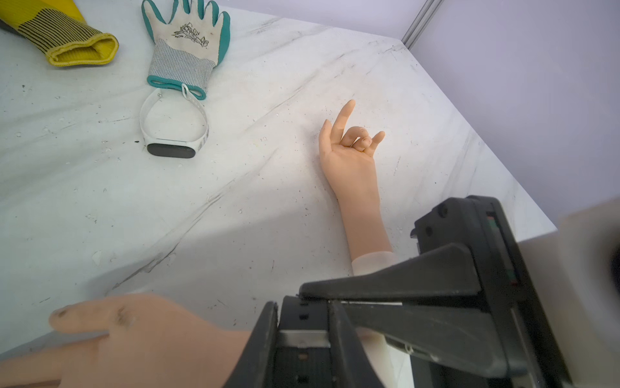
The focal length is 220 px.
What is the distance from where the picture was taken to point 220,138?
28.3cm

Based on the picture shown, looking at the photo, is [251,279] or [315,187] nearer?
[251,279]

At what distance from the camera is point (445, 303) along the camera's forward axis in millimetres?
101

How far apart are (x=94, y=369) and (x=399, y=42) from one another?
2.864 feet

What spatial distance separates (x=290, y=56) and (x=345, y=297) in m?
0.445

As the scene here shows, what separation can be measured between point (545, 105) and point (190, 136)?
0.740m

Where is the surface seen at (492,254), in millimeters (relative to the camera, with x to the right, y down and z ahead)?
(88, 28, 102)

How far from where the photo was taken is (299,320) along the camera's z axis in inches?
3.48

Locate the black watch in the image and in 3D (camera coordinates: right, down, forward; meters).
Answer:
[302, 319], at (-0.001, 0.050, 0.090)

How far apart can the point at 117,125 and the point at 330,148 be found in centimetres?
25.2

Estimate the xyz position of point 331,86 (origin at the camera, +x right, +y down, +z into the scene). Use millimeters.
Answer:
(53, -193, 431)

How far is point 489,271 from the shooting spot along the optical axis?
97 millimetres

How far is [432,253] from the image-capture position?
0.340ft

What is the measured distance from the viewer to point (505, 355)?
0.273 feet

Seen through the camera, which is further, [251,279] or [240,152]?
[240,152]

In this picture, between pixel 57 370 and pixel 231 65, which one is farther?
pixel 231 65

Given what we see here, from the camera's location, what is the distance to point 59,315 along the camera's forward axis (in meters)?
0.138

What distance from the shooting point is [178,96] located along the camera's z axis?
0.957 ft
